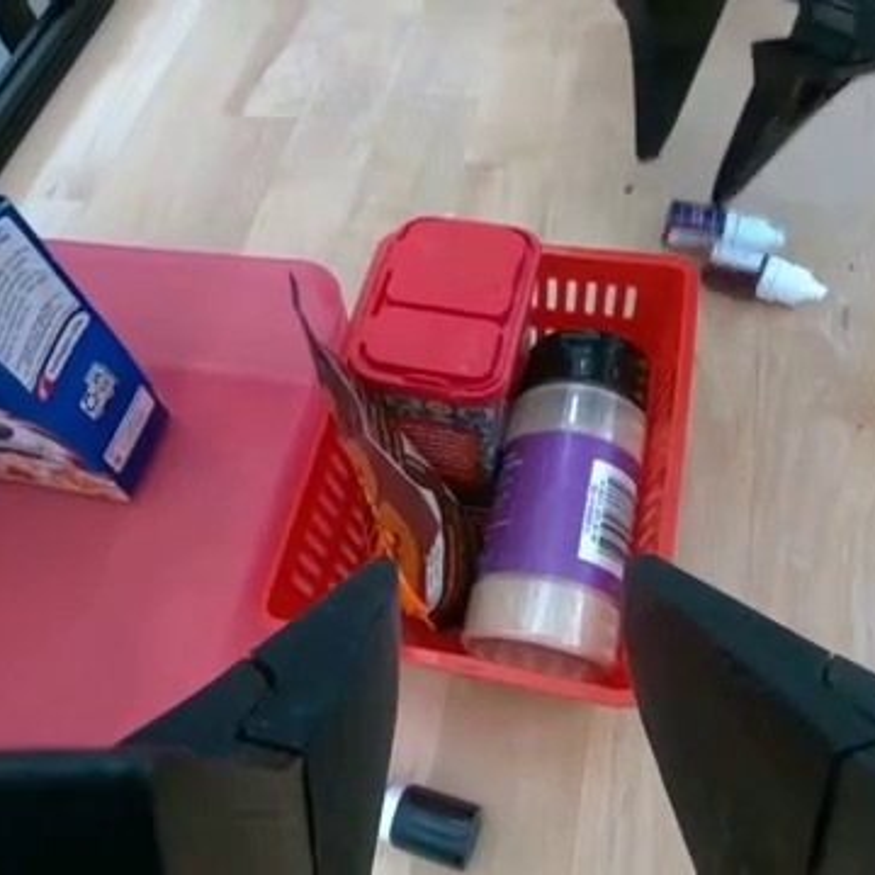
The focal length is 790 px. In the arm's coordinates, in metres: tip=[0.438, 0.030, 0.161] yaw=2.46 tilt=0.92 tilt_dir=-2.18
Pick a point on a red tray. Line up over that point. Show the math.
Red tray: at (81, 599)
Spot straight below the gripper: (517, 786)
Offset right in the image: about -0.161 m
Offset up in the image: about 0.068 m
Image right, in the arm's axes = (cos(yaw), sin(yaw)) = (cos(2.46), sin(2.46)) = (-0.777, 0.630)
Image up, in the arm's axes = (-sin(yaw), cos(yaw)) = (-0.630, -0.777)
Move = offset right * image right + offset up * image up = -0.161 * (-0.777, 0.630) + 0.068 * (-0.630, -0.777) = (0.082, -0.154) m
Target = tip + move = (0.438, 0.030) + (0.082, -0.154) = (0.520, -0.124) m
Distance to move = sqrt(0.082^2 + (-0.154)^2) = 0.174 m
Lined up before the move (within 0.02 m)? 0.174 >= 0.02, so no
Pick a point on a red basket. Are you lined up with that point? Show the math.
Red basket: at (623, 292)
Spot straight below the gripper: (517, 786)
Offset right in the image: about 0.047 m
Offset up in the image: about 0.154 m
Image right, in the arm's axes = (cos(yaw), sin(yaw)) = (cos(2.46), sin(2.46)) = (-0.777, 0.630)
Image up, in the arm's axes = (-sin(yaw), cos(yaw)) = (-0.630, -0.777)
Move = offset right * image right + offset up * image up = 0.047 * (-0.777, 0.630) + 0.154 * (-0.630, -0.777) = (-0.134, -0.090) m
Target = tip + move = (0.438, 0.030) + (-0.134, -0.090) = (0.304, -0.060) m
Distance to move = sqrt((-0.134)^2 + (-0.090)^2) = 0.161 m
Lined up (within 0.02 m)? 0.161 >= 0.02, so no
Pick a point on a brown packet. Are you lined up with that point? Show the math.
Brown packet: at (428, 538)
Spot straight below the gripper: (517, 786)
Offset right in the image: about -0.017 m
Offset up in the image: about 0.039 m
Image right, in the arm's axes = (cos(yaw), sin(yaw)) = (cos(2.46), sin(2.46)) = (-0.777, 0.630)
Image up, in the arm's axes = (-sin(yaw), cos(yaw)) = (-0.630, -0.777)
Move = offset right * image right + offset up * image up = -0.017 * (-0.777, 0.630) + 0.039 * (-0.630, -0.777) = (-0.011, -0.041) m
Target = tip + move = (0.438, 0.030) + (-0.011, -0.041) = (0.427, -0.011) m
Distance to move = sqrt((-0.011)^2 + (-0.041)^2) = 0.042 m
Lined up (within 0.02 m)? 0.042 >= 0.02, so no
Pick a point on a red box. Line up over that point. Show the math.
Red box: at (438, 329)
Spot straight below the gripper: (517, 786)
Offset right in the image: about -0.016 m
Offset up in the image: about 0.110 m
Image right, in the arm's axes = (cos(yaw), sin(yaw)) = (cos(2.46), sin(2.46)) = (-0.777, 0.630)
Image up, in the arm's axes = (-sin(yaw), cos(yaw)) = (-0.630, -0.777)
Move = offset right * image right + offset up * image up = -0.016 * (-0.777, 0.630) + 0.110 * (-0.630, -0.777) = (-0.057, -0.096) m
Target = tip + move = (0.438, 0.030) + (-0.057, -0.096) = (0.381, -0.066) m
Distance to move = sqrt((-0.057)^2 + (-0.096)^2) = 0.112 m
Lined up before the move (within 0.02 m)? 0.112 >= 0.02, so no
